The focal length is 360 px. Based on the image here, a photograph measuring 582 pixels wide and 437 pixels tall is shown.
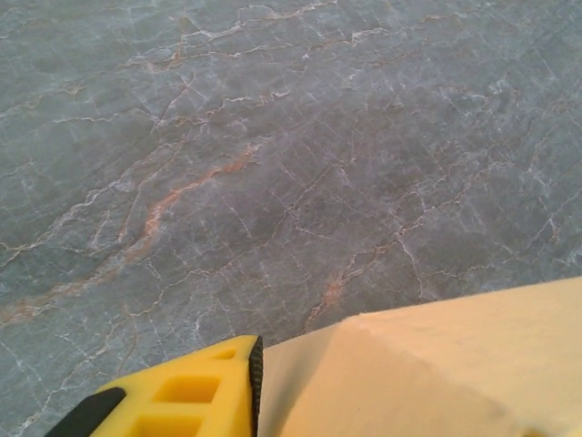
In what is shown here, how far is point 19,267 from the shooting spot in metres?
0.180

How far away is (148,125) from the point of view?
222 millimetres

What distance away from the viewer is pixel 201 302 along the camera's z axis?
0.645 ft

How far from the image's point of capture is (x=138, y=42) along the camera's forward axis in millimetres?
239

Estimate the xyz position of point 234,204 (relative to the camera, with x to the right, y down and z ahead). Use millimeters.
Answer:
(-32, -9, 220)

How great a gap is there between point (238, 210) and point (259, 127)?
61 mm

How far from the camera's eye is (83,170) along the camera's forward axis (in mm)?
203

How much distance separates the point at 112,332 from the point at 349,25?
28.4 cm

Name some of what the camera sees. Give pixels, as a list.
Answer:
- paper box (436, 365)

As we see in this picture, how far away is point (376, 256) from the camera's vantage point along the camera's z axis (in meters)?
0.233

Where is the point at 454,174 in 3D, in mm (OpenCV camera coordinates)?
(128, -34, 272)

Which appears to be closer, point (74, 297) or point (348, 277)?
point (74, 297)

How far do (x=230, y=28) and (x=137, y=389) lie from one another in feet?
0.861

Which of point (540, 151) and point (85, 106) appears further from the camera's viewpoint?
point (540, 151)

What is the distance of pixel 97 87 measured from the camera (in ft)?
0.726

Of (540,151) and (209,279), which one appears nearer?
(209,279)

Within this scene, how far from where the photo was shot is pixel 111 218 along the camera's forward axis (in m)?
0.199

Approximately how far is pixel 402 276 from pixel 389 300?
0.019 metres
